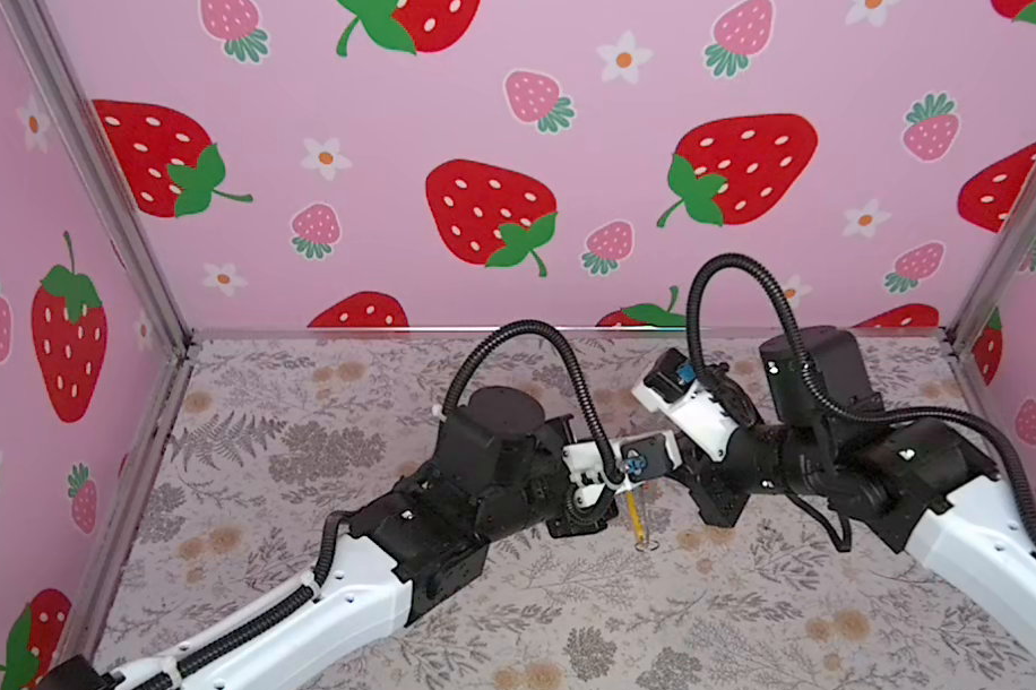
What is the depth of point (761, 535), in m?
1.02
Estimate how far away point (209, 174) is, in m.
1.07
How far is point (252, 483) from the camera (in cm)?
107.8
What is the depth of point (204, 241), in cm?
114.1
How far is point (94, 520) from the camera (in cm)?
105.7
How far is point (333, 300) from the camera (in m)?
1.24
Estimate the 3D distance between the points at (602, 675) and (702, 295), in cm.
49.3
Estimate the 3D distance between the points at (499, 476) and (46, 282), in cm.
67.1
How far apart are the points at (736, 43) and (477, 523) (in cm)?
67.1
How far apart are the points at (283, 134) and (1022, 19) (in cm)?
87.2
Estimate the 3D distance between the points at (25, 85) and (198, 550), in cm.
56.5
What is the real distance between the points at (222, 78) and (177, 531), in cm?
54.7
